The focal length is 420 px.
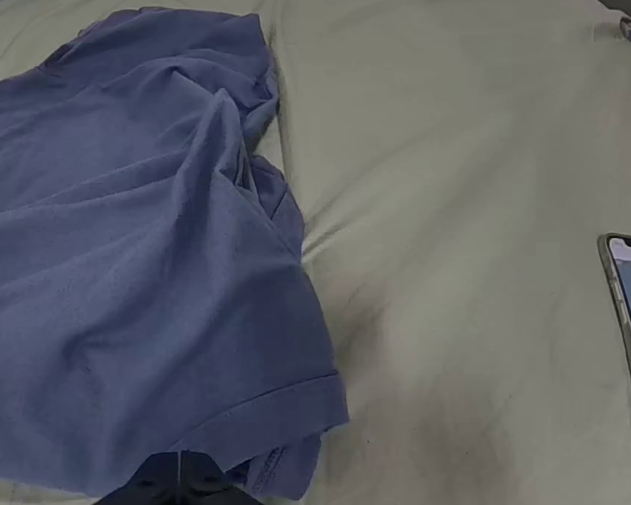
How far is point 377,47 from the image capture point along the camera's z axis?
338 millimetres

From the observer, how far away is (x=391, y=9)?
1.315 ft

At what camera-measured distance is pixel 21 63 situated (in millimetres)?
331

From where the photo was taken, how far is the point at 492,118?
0.29 m

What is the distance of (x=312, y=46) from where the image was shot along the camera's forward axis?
1.102ft

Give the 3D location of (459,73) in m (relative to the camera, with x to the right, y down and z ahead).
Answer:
(0.125, -0.142, 0.321)

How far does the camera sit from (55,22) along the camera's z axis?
0.41 metres

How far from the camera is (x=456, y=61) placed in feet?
1.09

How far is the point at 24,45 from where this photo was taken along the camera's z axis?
14.48 inches

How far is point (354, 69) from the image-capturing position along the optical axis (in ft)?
1.02
